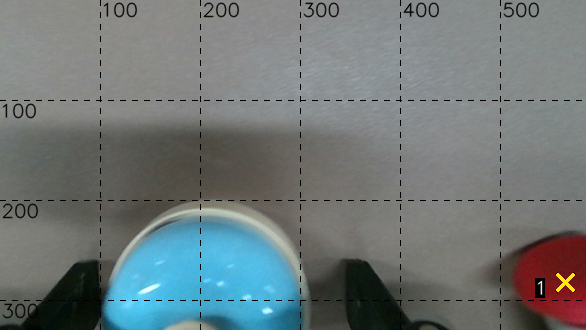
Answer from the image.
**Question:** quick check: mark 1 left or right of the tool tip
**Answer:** right

